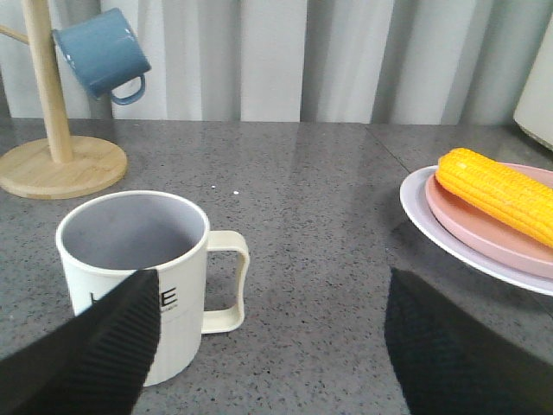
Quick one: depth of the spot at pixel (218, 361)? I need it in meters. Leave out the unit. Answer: 0.288
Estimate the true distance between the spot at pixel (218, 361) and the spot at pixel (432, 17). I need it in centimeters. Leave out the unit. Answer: 58.8
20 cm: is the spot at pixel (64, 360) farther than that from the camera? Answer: no
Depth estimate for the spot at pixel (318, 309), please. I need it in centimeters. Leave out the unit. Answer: 33.8
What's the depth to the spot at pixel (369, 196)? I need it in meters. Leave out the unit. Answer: 0.499
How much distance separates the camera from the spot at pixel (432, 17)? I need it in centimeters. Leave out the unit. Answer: 64.3
